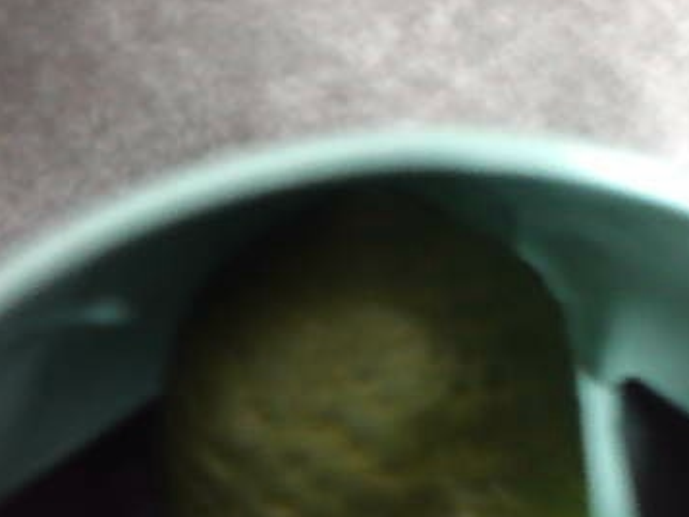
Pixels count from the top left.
sensor-to-avocado seen at (375, 448) distance: 8.6 cm.
depth of the spot at pixel (317, 43): 12.4 cm.
the spot at pixel (576, 311) rearward offset from the spot at pixel (653, 406): 2.8 cm.
more distant of the spot at pixel (47, 91) / the spot at pixel (325, 222): The spot at pixel (47, 91).
the spot at pixel (105, 161) distance to camera: 12.6 cm.
the spot at pixel (47, 176) depth estimate: 12.6 cm.
